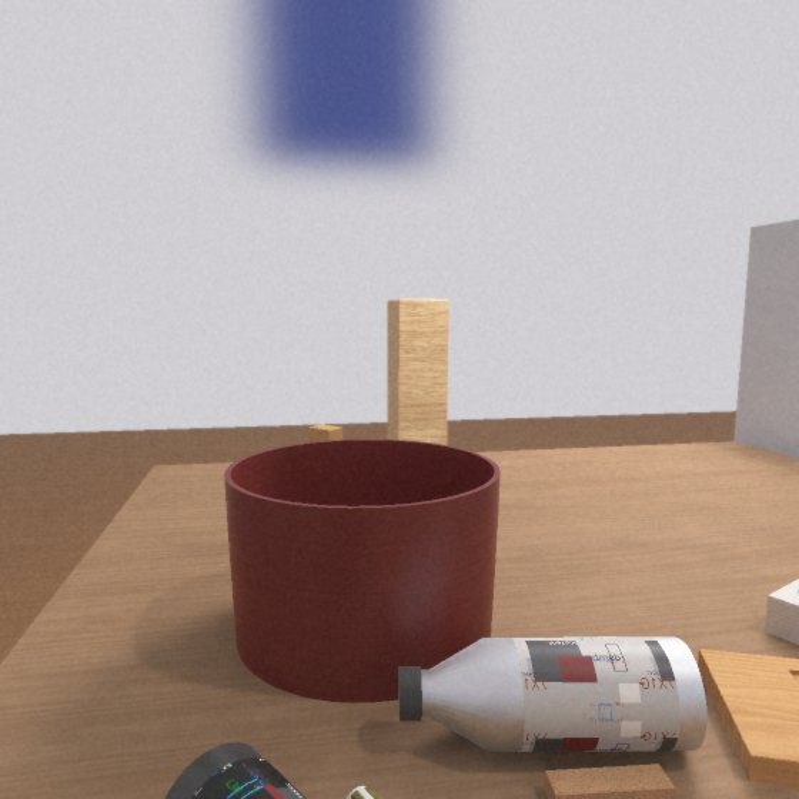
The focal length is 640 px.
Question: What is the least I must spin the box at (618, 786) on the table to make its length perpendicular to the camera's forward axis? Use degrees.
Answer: 5

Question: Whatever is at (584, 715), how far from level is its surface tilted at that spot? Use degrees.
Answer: 80

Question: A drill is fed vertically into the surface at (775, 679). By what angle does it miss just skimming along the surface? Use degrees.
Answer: 90

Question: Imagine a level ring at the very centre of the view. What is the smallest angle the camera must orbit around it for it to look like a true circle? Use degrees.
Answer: 82

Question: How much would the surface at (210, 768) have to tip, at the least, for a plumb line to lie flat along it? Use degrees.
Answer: 77

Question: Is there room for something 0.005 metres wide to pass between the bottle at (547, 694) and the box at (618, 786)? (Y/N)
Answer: Y

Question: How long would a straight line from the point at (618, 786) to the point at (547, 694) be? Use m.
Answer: 0.055

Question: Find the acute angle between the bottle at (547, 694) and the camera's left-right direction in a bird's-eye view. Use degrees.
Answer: 1

